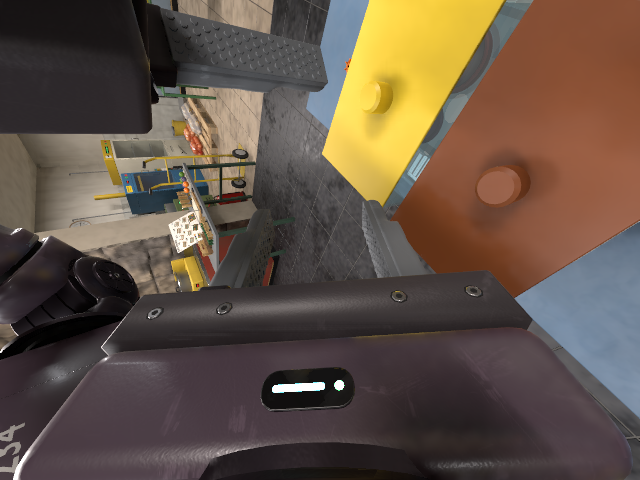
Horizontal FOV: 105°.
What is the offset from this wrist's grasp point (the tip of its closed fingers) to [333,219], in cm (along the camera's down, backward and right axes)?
(-15.4, -187.9, 11.3)

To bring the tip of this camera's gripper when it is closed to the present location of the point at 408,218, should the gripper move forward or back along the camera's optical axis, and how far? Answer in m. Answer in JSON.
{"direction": "forward", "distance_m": 0.114}

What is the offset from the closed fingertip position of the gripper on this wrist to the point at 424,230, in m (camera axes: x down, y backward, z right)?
(0.004, -0.101, 0.113)

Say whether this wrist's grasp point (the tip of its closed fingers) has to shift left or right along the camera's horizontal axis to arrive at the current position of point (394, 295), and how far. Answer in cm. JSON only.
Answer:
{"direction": "right", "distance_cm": 2.3}

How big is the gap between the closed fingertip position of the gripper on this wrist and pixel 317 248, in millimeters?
2187

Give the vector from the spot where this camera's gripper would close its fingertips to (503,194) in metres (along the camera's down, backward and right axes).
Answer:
(-0.019, -0.017, 0.135)

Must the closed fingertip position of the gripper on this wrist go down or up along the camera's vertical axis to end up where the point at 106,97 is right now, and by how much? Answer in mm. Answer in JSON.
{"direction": "up", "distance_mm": 17}

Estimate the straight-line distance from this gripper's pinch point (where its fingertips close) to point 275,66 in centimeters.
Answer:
8.4

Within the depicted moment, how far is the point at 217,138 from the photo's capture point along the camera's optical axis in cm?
408.8

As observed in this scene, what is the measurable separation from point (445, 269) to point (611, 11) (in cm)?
19.9

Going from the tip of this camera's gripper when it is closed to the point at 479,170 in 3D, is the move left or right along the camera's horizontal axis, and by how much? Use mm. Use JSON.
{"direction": "right", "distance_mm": 136}

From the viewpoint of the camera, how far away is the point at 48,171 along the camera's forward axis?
5.184 m

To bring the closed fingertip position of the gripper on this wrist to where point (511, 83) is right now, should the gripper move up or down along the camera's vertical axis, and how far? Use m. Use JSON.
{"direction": "up", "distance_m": 0.099}

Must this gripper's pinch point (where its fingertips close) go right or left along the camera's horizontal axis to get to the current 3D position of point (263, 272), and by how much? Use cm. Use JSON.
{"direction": "left", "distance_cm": 2.8}

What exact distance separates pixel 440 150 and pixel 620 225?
13.0cm

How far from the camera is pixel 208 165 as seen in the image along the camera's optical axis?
2756 mm

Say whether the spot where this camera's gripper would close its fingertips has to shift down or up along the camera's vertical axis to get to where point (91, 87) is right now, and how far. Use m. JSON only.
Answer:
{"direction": "up", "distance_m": 0.017}

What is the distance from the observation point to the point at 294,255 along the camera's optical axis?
277.7 centimetres

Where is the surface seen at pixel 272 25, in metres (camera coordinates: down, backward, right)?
(-1.818, -2.108, -0.403)
